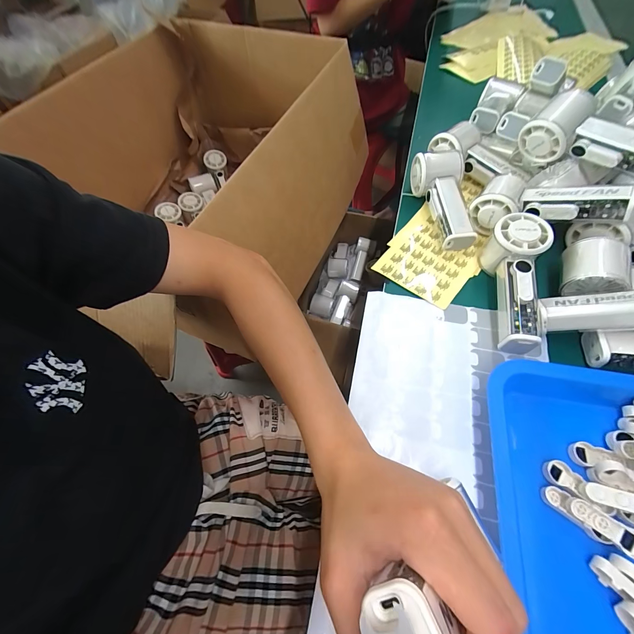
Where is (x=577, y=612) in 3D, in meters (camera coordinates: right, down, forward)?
(0.191, 0.217, 0.217)

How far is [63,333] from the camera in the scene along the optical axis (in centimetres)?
22.7

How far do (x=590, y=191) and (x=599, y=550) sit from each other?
0.34 meters

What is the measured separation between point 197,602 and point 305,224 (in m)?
0.51

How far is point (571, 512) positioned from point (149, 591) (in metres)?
0.42

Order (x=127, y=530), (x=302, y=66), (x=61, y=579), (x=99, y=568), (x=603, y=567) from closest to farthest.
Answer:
(x=603, y=567)
(x=61, y=579)
(x=99, y=568)
(x=127, y=530)
(x=302, y=66)

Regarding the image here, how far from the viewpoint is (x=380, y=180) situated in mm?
1505

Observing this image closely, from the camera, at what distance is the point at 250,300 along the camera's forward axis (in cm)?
27.6

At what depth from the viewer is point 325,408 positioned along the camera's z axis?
0.725 feet

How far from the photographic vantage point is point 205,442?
1.415ft

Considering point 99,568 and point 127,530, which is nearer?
point 99,568

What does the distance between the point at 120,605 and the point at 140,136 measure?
79.1cm

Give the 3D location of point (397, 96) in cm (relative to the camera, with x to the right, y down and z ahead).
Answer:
(25.2, -69.6, 93.2)

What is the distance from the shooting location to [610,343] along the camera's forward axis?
28.6cm

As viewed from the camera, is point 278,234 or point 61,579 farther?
point 278,234

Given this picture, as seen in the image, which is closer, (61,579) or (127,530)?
(61,579)

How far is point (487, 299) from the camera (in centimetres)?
35.2

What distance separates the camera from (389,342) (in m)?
0.33

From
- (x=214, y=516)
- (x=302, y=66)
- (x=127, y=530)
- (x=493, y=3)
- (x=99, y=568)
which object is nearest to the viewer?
(x=99, y=568)

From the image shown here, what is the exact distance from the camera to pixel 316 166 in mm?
482

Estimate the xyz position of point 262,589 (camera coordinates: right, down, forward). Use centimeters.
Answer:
(-6.8, 33.7, 36.5)

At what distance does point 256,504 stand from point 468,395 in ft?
1.02

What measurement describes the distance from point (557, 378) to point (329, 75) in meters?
0.55
